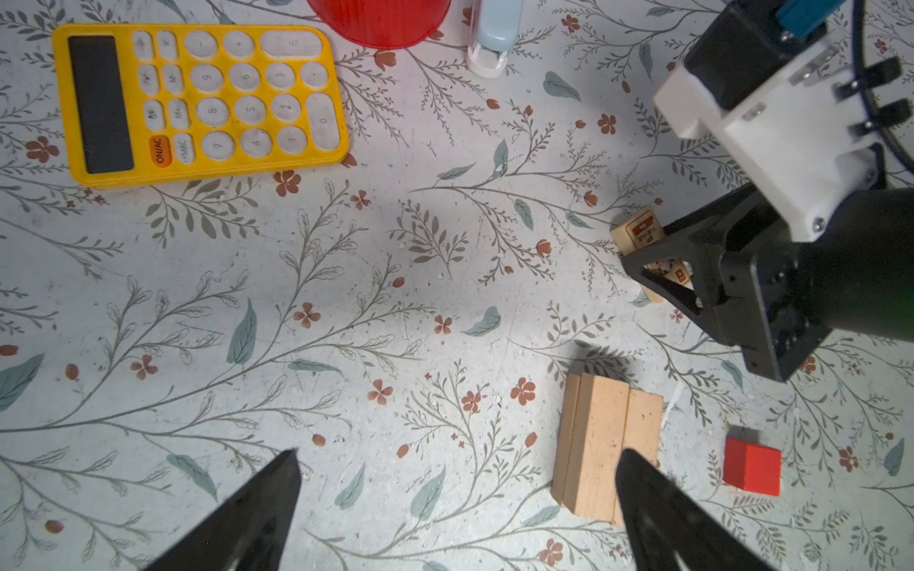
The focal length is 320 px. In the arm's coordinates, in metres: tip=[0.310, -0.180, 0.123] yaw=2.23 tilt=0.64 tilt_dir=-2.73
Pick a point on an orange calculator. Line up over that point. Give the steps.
Orange calculator: pixel (198, 103)
Where the gripper would land: (421, 401)
Offset right in the picture ≈ -0.131 m
Offset up in the picture ≈ 0.159 m
Picture right, in the arm's axes = (cos(yaw), sin(yaw)) = (cos(2.23), sin(2.23)) = (-0.612, 0.790)
Picture up, in the arm's axes = (-sin(yaw), cos(yaw)) = (-0.790, -0.612)
Move = offset right * picture right + offset up * picture up = -0.131 * (-0.612, 0.790) + 0.159 * (-0.790, -0.612) = (-0.045, -0.201) m
Goal = tip + move = (0.310, -0.180) + (-0.045, -0.201) = (0.265, -0.381) m
Length of the move = sqrt((-0.045)^2 + (-0.201)^2) = 0.206 m
Lined up before moving (within 0.02 m)? 0.206 >= 0.02, so no
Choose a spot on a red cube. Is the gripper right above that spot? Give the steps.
Red cube: pixel (751, 467)
Where the gripper would land: (421, 401)
Offset right in the picture ≈ 0.228 m
Offset up in the picture ≈ -0.047 m
Picture right, in the arm's axes = (cos(yaw), sin(yaw)) = (cos(2.23), sin(2.23)) = (-0.612, 0.790)
Picture up, in the arm's axes = (-sin(yaw), cos(yaw)) = (-0.790, -0.612)
Move = offset right * picture right + offset up * picture up = 0.228 * (-0.612, 0.790) + (-0.047) * (-0.790, -0.612) = (-0.102, 0.209) m
Goal = tip + move = (0.310, -0.180) + (-0.102, 0.209) = (0.208, 0.029) m
Length of the move = sqrt((-0.102)^2 + 0.209^2) = 0.233 m
Lined up (within 0.02 m)? 0.233 >= 0.02, so no
